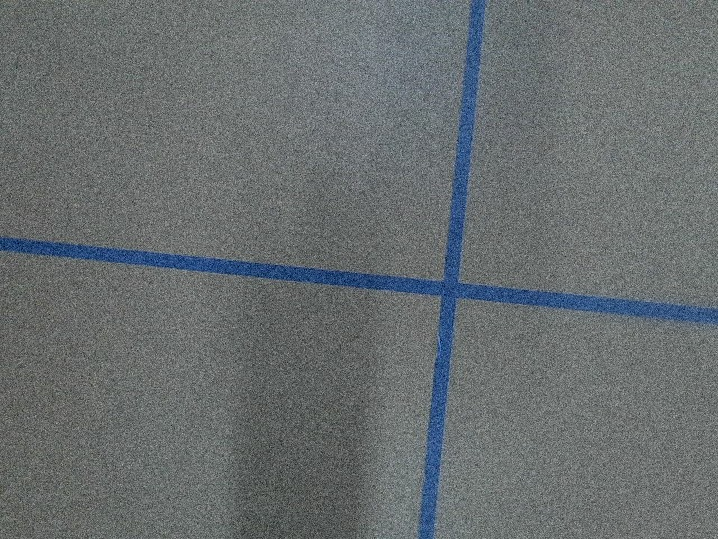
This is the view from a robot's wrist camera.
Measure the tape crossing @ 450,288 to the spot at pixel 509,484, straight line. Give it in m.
0.136 m
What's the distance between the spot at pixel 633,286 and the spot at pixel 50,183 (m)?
0.421 m
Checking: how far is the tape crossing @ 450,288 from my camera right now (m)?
0.356 m
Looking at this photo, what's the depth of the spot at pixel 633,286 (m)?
0.346 m
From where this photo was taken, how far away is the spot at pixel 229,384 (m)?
0.363 m
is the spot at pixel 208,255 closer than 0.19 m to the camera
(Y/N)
N
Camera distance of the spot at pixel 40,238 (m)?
0.381 m
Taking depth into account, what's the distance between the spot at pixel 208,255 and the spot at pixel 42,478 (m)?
0.200 m
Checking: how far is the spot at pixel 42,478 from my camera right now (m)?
0.369 m
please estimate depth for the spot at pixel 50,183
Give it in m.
0.383 m
